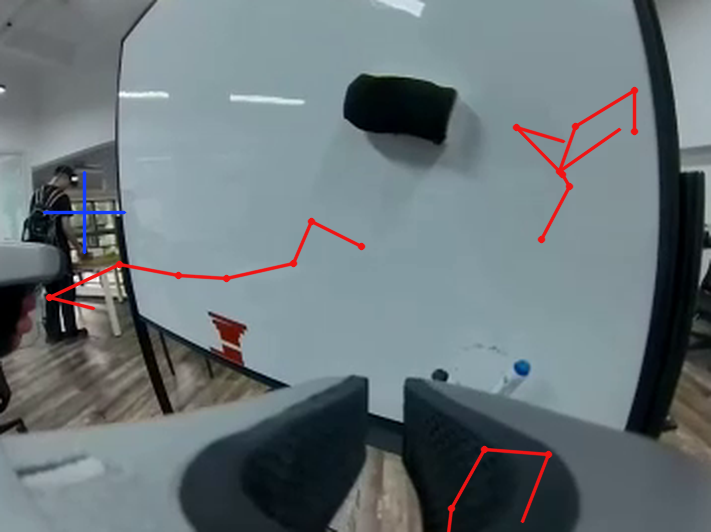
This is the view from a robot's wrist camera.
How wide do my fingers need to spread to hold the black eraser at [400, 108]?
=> Approx. 5.4 cm.
